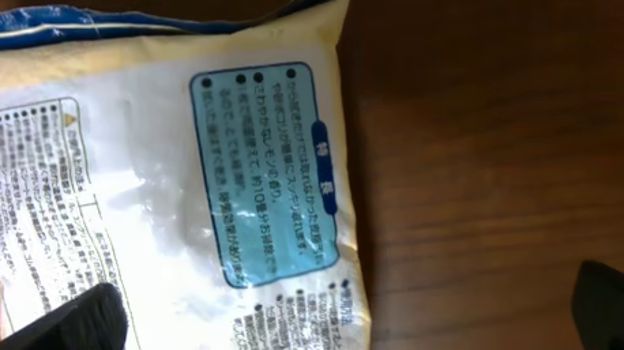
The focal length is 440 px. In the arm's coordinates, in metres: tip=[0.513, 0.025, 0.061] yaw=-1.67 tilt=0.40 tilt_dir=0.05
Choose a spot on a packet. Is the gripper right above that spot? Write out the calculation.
Packet: at (141, 138)
Where the gripper would land: (343, 260)
Gap right in the picture ≈ -0.058 m
Gap up in the picture ≈ 0.036 m
Picture right, in the arm's axes = (cos(yaw), sin(yaw)) = (cos(-1.67), sin(-1.67)) = (-0.099, -0.995)
Picture up, in the arm's axes = (-sin(yaw), cos(yaw)) = (0.995, -0.099)
Move = gap right * picture right + gap up * picture up = -0.058 * (-0.099, -0.995) + 0.036 * (0.995, -0.099) = (0.042, 0.054) m
Goal = tip + move = (0.513, 0.025) + (0.042, 0.054) = (0.555, 0.079) m
Distance to move = sqrt(0.042^2 + 0.054^2) = 0.068 m
Lined up (within 0.02 m)? 0.068 >= 0.02, so no
